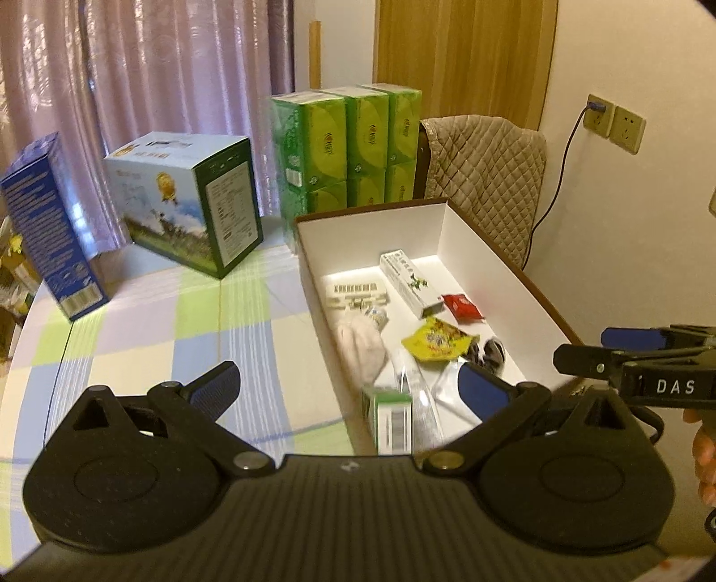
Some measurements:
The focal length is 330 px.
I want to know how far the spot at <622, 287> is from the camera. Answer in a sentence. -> From where the picture was taken, the spot at <622, 287> is about 62.7 centimetres away.
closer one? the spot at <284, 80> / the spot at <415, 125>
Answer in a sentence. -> In the comparison between the spot at <284, 80> and the spot at <415, 125>, the closer to the camera is the spot at <415, 125>.
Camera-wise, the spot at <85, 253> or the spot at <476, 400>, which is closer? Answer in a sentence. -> Between the spot at <85, 253> and the spot at <476, 400>, the one closer to the camera is the spot at <476, 400>.
